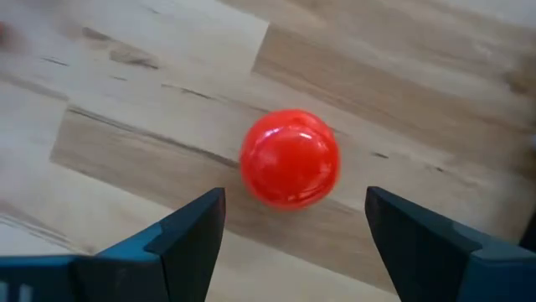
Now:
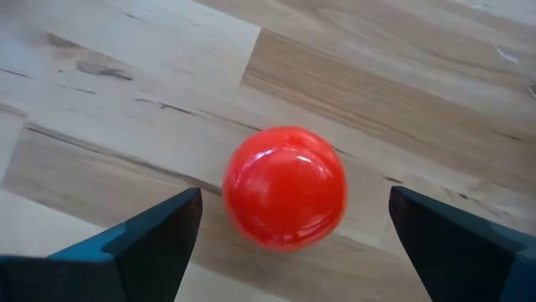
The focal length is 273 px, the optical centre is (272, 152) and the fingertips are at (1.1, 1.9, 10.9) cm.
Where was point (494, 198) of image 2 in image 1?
[466, 170]
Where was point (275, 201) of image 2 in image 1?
[282, 170]
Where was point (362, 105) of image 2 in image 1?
[354, 91]
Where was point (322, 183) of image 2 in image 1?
[320, 156]
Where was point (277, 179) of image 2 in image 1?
[283, 152]
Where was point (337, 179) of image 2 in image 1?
[332, 152]
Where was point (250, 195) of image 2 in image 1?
[262, 165]
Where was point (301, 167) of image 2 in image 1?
[303, 143]
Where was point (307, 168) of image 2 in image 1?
[308, 143]
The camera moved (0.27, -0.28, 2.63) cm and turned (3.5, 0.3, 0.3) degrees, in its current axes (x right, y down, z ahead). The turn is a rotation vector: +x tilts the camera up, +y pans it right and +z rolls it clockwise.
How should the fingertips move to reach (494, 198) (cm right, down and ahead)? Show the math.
Match in image 1: (466, 170)
Lens distortion: small
With the camera's turn undone = (466, 170) rotated by (-3.5, -0.3, -0.3) degrees = (465, 186)
Parallax in x = 465 - 494 = -29 px
Pixels from centre = 465 - 272 = 193 px
Depth = (focal length × move right - pixels from centre × move ahead) / parallax = (273 × 0.27 - 193 × 2.63) / (-29) = (73.71 - 507.59) / (-29) = -433.88 / (-29) = 15.0 cm
Right of the camera ≈ 12.4 cm
Down from the camera ≈ 2.6 cm
Offset = (right, down, depth) - fingertips = (12.4, 2.6, 15.0) - (1.1, 1.9, 10.9) = (11.3, 0.7, 4.1) cm
Is that point where the fingertips would close? no
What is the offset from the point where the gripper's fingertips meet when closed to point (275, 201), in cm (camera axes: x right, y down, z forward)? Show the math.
Match in image 1: (282, 170)
Lens distortion: small
With the camera's turn undone = (282, 170) rotated by (-3.5, -0.3, -0.3) degrees = (281, 187)
Parallax in y = 187 - 201 = -14 px
Pixels from centre = 187 - 152 = 35 px
Depth = (focal length × move down - pixels from centre × move ahead) / parallax = (273 × (-0.28) - 35 × 2.63) / (-14) = (-76.44 - 92.05) / (-14) = -168.49 / (-14) = 12.0 cm
Right of the camera = (x - centre x) × depth / focal length = (275 - 272) × 12.0 / 273 = 0.1 cm
Down from the camera = (y - centre y) × depth / focal length = (201 - 152) × 12.0 / 273 = 2.2 cm
Offset = (right, down, depth) - fingertips = (0.1, 2.2, 12.0) - (1.1, 1.9, 10.9) = (-1.0, 0.3, 1.1) cm
Is that point where the fingertips would close? maybe
